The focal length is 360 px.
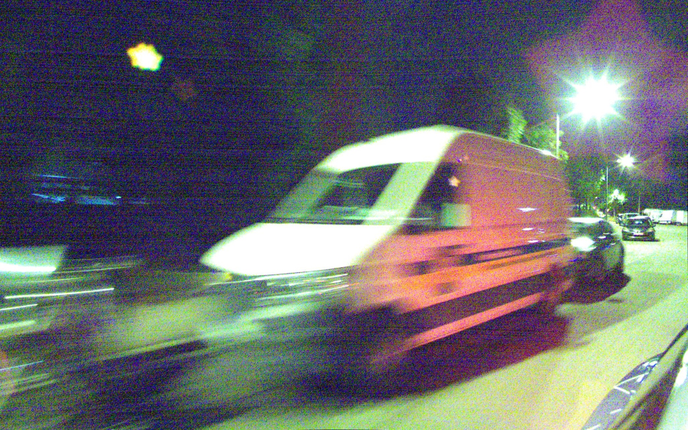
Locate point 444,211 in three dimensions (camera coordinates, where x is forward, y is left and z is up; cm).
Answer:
(416, -123, -1)

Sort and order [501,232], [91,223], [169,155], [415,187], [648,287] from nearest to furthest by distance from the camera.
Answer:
[415,187] → [501,232] → [169,155] → [648,287] → [91,223]

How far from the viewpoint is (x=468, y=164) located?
404cm

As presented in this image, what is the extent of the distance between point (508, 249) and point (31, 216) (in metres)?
19.8

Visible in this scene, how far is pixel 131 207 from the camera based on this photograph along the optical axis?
6.95m

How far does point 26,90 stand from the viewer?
5.21 metres

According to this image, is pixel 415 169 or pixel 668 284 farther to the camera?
pixel 668 284

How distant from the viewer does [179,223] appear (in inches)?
284

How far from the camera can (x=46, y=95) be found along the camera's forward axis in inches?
219

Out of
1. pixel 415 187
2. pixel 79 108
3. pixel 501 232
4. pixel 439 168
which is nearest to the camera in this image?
pixel 415 187

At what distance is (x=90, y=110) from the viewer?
20.5 ft

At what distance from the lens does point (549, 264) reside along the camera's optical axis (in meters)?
5.15

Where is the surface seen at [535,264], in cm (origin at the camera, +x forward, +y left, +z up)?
(487, -269, -70)

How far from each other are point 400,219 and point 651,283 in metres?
8.12

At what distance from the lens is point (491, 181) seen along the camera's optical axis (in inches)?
170

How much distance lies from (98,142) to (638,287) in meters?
11.0

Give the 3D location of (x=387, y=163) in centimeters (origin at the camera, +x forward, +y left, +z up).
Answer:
(389, -53, 50)

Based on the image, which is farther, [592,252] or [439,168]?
[592,252]

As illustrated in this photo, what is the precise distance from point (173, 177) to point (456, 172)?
497 centimetres

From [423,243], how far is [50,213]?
1934cm

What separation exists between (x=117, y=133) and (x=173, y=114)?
4.01 feet

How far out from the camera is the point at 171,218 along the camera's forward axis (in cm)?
786

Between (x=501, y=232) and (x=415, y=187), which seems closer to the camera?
(x=415, y=187)
